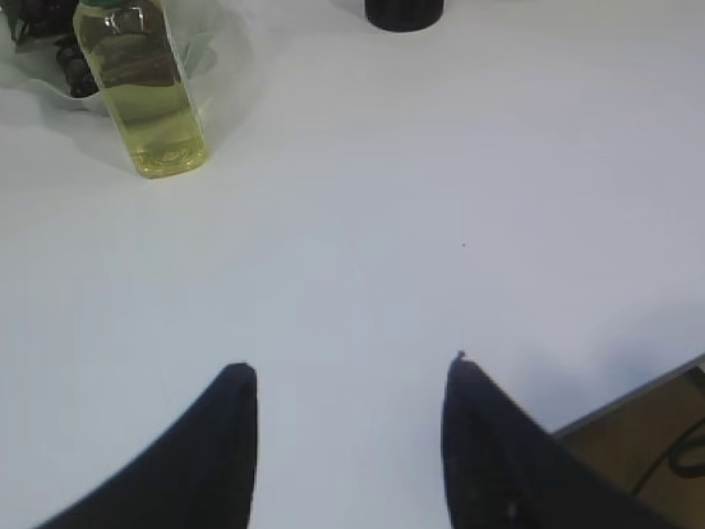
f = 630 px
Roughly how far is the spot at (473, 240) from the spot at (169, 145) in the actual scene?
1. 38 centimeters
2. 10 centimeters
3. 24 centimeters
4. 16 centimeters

3

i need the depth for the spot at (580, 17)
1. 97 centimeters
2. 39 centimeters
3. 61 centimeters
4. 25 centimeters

3

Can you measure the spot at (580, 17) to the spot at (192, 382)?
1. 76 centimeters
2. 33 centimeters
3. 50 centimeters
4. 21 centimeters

3

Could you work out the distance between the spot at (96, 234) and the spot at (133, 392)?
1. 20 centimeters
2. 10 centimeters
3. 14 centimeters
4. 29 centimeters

3

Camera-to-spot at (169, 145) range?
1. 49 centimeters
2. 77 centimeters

1

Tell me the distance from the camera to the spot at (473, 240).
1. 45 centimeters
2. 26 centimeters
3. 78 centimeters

1

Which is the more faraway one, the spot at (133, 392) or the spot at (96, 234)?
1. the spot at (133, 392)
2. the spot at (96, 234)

2

